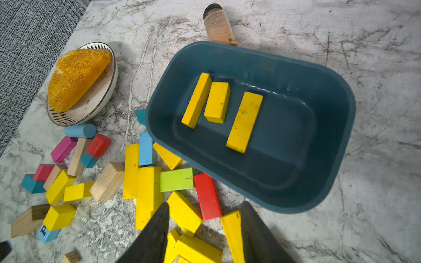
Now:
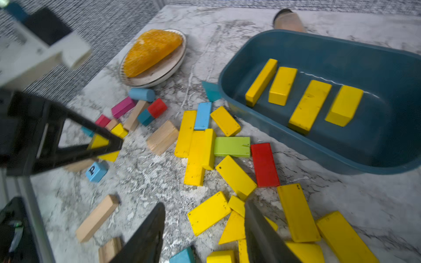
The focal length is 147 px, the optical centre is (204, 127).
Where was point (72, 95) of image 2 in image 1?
[7, 138]
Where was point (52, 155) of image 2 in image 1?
moved
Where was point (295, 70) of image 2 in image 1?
[227, 84]
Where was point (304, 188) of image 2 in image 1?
[245, 211]
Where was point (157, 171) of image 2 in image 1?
[111, 217]
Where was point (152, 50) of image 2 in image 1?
[74, 79]
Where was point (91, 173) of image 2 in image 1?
[44, 234]
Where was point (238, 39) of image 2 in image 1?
[173, 42]
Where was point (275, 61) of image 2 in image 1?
[207, 75]
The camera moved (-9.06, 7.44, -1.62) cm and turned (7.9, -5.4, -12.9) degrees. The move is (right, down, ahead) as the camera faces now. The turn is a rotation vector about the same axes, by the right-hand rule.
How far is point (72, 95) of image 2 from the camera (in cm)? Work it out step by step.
Match in image 1: (7, 138)
Lens distortion: small
With the camera's turn undone = (7, 138) rotated by (-7.9, 5.4, 12.9) degrees = (42, 118)
Parallax in x = 42 - 72 = -30 px
Pixels from centre = 42 - 204 = -162 px
Depth = (focal length * move right - pixels from centre * move ahead) / parallax = (147 * (-9.06) - (-162) * (-1.62)) / (-30) = (-1331.82 - 262.44) / (-30) = -1594.26 / (-30) = 53.1 cm
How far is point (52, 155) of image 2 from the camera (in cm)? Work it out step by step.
Match in image 1: it moved, so can't triangulate
Estimated depth ≈ 13.6 cm
